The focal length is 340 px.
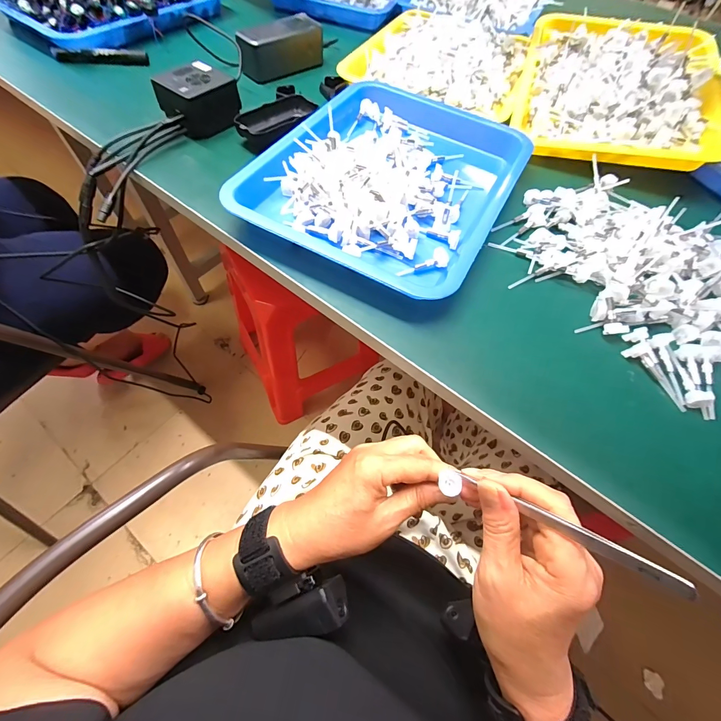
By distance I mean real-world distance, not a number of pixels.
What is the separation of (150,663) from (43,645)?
0.074 m

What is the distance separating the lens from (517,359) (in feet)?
1.059

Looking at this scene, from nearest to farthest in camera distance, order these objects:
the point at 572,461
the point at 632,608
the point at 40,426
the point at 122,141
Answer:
1. the point at 572,461
2. the point at 122,141
3. the point at 632,608
4. the point at 40,426

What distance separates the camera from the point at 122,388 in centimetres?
106.2

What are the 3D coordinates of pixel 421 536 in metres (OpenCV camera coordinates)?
(0.076, 0.219, 0.427)

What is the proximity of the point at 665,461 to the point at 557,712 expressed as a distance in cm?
19.8

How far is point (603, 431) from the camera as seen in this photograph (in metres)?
0.291

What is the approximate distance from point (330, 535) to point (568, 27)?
802mm

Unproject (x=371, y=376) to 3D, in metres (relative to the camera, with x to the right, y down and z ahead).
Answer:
(0.018, 0.028, 0.588)

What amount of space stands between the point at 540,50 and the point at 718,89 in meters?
0.236

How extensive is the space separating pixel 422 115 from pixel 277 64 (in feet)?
0.807

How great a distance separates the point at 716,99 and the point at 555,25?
27.2 centimetres

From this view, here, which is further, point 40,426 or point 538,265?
point 40,426

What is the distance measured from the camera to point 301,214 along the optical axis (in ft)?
1.195

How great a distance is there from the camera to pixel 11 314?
21.89 inches

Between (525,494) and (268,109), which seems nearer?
(525,494)

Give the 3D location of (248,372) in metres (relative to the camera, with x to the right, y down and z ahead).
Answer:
(-0.362, 0.039, 1.107)

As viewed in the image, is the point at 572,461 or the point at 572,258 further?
the point at 572,258

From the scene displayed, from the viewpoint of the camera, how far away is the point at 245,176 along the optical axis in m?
0.360

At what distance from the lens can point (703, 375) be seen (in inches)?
12.18

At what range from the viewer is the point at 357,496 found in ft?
0.789

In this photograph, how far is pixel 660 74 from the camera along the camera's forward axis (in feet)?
1.410

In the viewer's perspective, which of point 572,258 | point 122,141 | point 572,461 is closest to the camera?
point 572,461
